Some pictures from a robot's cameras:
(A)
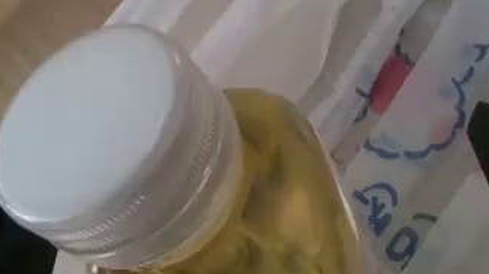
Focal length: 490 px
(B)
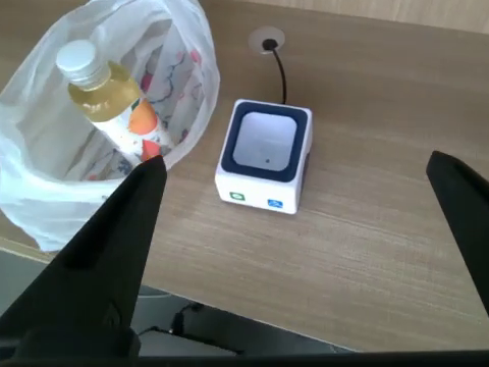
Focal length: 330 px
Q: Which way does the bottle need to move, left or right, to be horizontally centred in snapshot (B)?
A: Right
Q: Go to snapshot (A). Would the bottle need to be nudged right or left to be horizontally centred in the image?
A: Right
